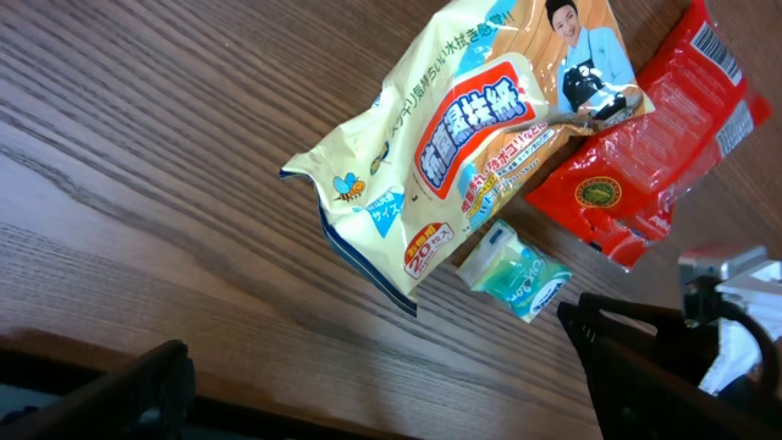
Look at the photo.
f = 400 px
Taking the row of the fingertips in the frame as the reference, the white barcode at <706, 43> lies above it.
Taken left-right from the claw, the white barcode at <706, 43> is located 8 in to the right.
